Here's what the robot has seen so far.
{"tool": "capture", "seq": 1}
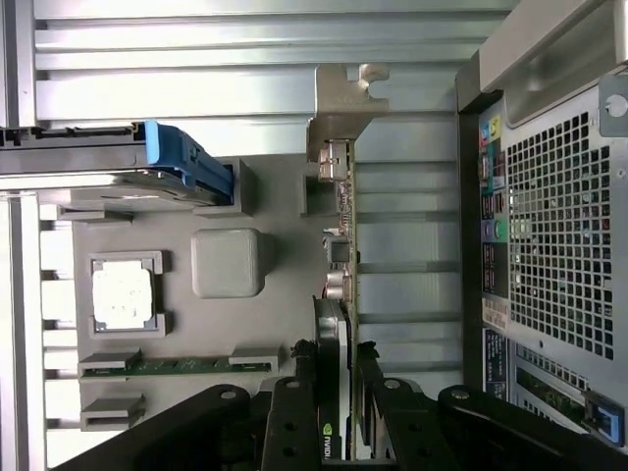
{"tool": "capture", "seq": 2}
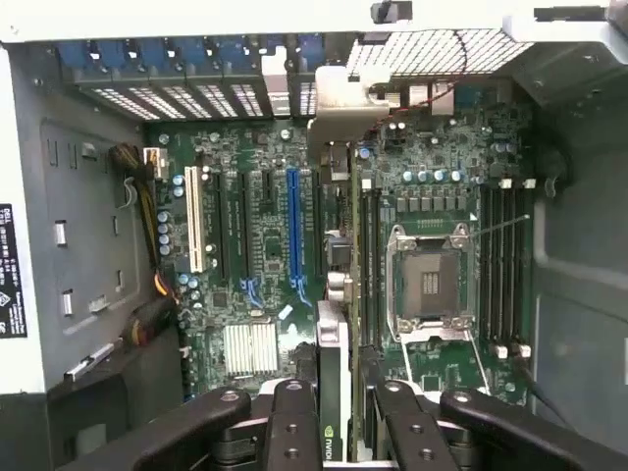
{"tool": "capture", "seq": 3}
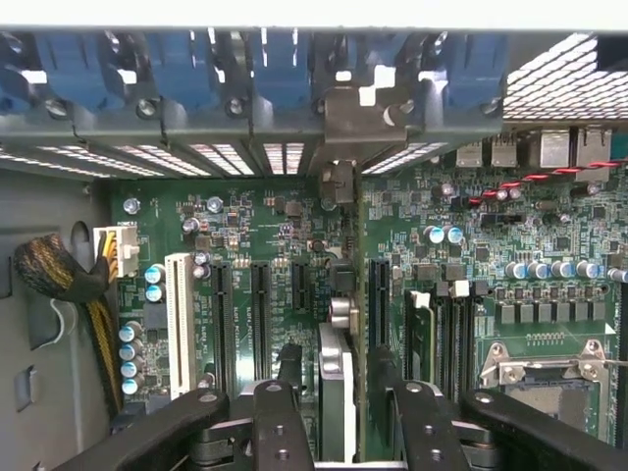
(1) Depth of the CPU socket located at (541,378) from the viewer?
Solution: 21.5 cm
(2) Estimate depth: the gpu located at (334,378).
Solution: 13.6 cm
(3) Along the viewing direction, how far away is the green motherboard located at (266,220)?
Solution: 20.4 cm
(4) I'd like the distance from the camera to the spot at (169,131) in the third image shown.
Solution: 9.3 cm
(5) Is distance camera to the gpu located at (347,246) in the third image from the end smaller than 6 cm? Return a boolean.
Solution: false
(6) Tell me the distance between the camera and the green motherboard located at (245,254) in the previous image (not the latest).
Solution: 33.2 cm
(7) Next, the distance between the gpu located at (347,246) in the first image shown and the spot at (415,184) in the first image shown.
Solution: 17.5 cm
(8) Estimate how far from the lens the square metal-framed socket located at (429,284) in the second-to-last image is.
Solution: 33.9 cm
